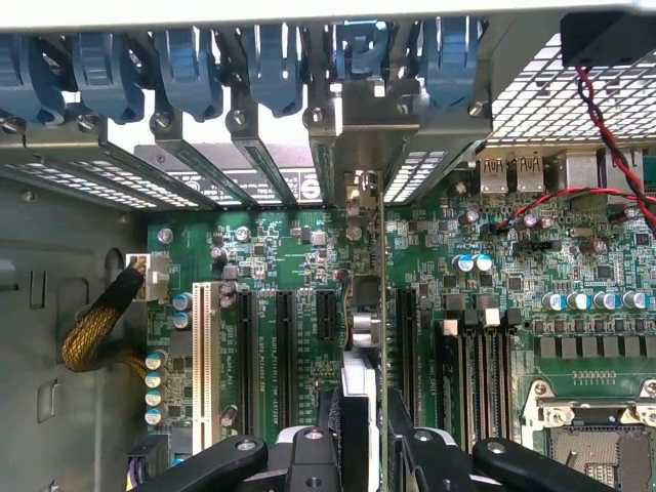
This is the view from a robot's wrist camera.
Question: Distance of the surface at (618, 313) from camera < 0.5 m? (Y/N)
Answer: Y

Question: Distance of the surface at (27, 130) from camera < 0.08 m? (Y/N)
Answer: N

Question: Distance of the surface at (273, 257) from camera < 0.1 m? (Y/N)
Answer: N

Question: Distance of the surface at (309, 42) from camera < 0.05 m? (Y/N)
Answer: N

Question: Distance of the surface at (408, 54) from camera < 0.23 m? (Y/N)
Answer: Y

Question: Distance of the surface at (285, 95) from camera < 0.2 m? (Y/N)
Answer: Y

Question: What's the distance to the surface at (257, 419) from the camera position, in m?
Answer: It's roughly 0.207 m from the lens.

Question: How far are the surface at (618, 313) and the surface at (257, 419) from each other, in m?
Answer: About 0.194 m, straight-line.

